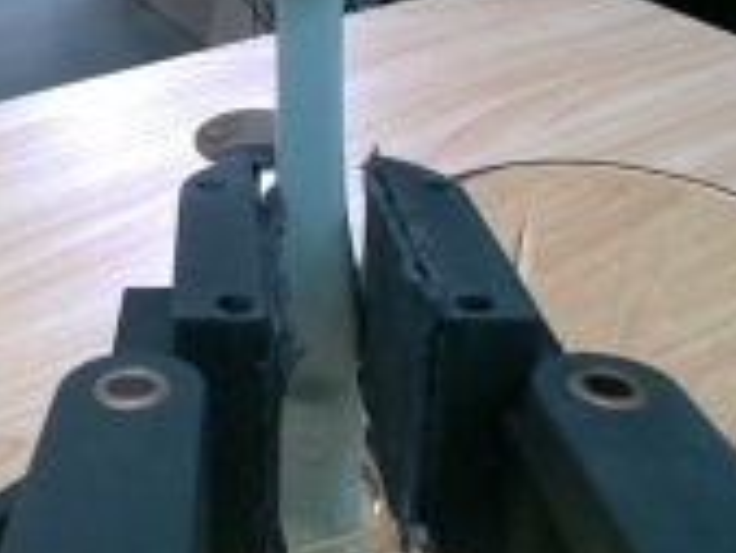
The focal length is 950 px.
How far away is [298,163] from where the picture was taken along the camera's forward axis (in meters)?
0.103

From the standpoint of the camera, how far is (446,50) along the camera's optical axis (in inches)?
17.62

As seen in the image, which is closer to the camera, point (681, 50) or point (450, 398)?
point (450, 398)

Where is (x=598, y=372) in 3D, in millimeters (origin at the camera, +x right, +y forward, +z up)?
(18, 79, -7)

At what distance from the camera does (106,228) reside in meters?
0.316

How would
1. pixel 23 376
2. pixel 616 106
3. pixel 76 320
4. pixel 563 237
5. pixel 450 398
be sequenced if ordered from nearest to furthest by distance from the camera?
pixel 450 398
pixel 563 237
pixel 23 376
pixel 76 320
pixel 616 106

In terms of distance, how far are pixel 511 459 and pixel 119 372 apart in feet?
0.109

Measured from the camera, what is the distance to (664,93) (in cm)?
42.3

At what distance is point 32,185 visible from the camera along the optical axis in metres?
0.334

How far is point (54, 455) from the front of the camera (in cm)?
6.3

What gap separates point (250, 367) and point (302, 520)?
40mm

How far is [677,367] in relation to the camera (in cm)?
18.6

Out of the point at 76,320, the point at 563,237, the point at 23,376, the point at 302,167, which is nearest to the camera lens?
the point at 302,167

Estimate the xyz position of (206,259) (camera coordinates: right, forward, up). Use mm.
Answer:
(-15, 86, 2)

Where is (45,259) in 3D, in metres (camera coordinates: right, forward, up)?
(-0.106, 0.301, 0.005)

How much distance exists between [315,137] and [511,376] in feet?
0.117

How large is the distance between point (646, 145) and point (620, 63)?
0.250ft

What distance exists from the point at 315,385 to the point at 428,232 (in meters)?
0.026

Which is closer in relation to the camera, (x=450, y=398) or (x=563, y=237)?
(x=450, y=398)

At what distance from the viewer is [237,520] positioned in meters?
0.083

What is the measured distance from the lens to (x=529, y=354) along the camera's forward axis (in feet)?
0.265

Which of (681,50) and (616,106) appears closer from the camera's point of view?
(616,106)

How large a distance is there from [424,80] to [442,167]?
0.240 ft
